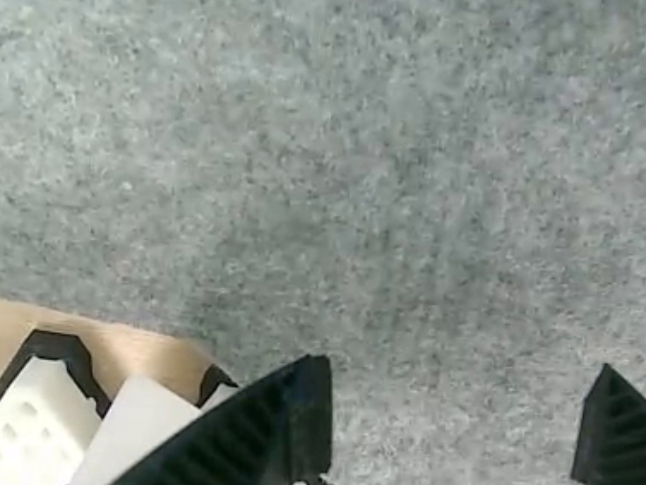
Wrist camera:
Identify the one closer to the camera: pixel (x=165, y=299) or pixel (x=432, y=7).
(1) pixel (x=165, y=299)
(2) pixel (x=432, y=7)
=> (2) pixel (x=432, y=7)
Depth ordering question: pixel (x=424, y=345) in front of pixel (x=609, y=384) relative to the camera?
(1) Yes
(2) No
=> (2) No
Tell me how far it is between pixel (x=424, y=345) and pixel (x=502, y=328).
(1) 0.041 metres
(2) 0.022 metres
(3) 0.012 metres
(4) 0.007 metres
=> (2) 0.022 metres
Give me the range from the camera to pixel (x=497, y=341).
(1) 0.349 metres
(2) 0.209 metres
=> (2) 0.209 metres
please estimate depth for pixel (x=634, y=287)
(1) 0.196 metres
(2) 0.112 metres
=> (1) 0.196 metres
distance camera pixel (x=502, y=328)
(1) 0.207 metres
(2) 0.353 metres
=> (1) 0.207 metres
